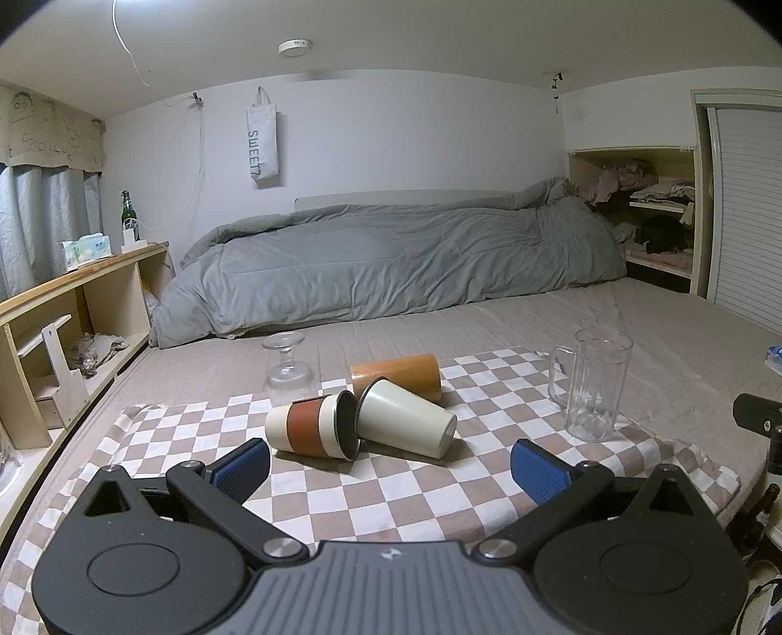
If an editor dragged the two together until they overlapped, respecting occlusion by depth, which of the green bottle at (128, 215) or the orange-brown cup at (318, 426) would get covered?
The green bottle
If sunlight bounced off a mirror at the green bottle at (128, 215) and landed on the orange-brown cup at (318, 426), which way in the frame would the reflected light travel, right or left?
Right
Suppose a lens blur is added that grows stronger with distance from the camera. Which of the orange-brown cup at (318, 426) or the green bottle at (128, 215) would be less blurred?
The orange-brown cup
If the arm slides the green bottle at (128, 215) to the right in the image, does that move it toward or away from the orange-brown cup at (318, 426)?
Toward
